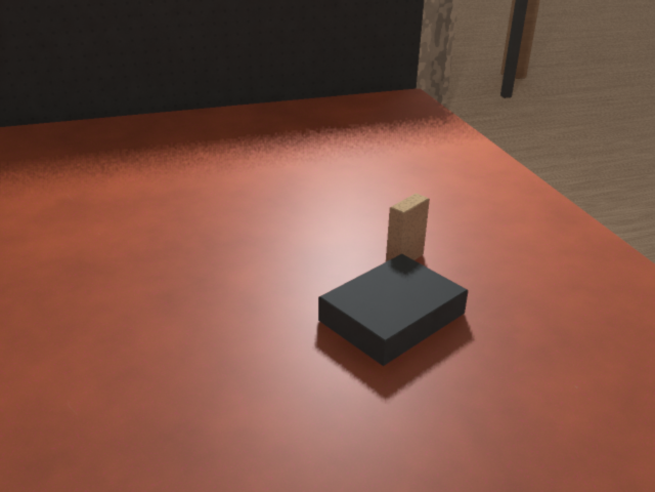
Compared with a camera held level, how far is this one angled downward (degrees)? 32 deg
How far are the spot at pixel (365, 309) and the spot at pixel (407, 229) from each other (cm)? 9.6 centimeters
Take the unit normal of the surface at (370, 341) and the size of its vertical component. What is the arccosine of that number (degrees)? 90 deg
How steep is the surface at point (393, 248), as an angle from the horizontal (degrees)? 90 deg
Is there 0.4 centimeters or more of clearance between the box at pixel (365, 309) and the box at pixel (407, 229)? yep
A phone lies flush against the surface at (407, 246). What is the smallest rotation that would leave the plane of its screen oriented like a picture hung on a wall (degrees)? 0 deg
